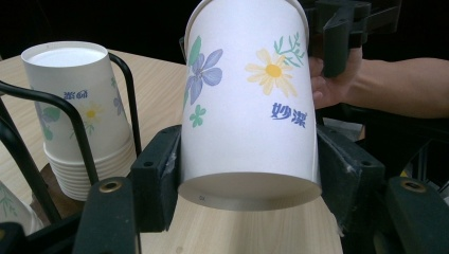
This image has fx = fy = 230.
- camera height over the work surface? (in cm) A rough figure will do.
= 21
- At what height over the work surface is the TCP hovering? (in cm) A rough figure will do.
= 14
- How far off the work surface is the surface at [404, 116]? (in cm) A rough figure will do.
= 6
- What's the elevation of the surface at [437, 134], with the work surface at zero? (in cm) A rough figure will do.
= 5
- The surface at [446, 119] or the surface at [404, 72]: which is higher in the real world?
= surface at [404, 72]
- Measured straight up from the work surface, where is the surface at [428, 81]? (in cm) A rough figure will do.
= 12
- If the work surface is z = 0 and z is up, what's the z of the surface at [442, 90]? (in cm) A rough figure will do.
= 11
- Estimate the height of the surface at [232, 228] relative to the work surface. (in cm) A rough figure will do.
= 0
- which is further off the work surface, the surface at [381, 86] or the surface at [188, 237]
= surface at [381, 86]
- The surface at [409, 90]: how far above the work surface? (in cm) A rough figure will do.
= 11
